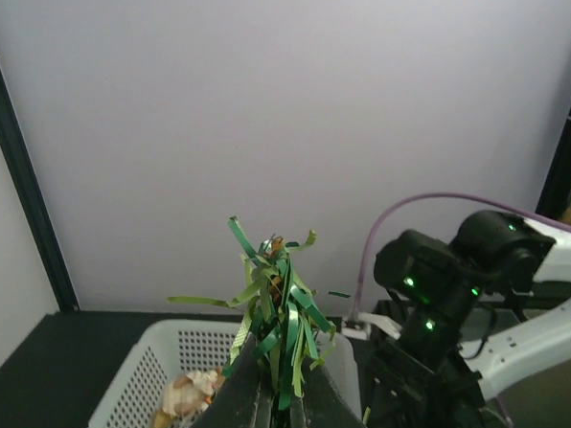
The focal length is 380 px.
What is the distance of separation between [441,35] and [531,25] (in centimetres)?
14.0

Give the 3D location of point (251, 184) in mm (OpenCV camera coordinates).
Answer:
(-67, -58, 742)

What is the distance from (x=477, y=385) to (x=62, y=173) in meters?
0.800

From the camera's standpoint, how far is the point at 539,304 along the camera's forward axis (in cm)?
84.0

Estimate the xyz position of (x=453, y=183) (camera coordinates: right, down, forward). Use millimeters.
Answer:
(325, -59, 730)

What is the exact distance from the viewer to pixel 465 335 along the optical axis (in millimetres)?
756

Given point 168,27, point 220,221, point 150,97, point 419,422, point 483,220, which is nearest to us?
point 483,220

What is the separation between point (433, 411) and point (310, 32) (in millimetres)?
609

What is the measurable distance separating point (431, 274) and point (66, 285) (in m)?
0.806

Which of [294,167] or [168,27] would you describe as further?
[294,167]

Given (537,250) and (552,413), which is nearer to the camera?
(537,250)

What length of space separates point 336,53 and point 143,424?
66.7 cm

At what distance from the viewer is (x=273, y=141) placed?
0.702 m

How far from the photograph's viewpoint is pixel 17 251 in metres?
0.733

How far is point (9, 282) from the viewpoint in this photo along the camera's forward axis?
71.1cm

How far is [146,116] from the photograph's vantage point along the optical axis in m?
0.686

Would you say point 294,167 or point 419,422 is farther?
point 294,167

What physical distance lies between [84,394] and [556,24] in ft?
3.260

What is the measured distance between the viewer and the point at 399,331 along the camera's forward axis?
0.456m

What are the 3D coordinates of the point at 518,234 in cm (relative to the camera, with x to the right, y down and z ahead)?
(24.2, 2.1, 39.0)

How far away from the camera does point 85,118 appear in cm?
69.0

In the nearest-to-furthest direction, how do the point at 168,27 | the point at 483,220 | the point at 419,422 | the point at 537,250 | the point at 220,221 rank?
1. the point at 537,250
2. the point at 483,220
3. the point at 419,422
4. the point at 168,27
5. the point at 220,221

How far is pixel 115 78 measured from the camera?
0.657m
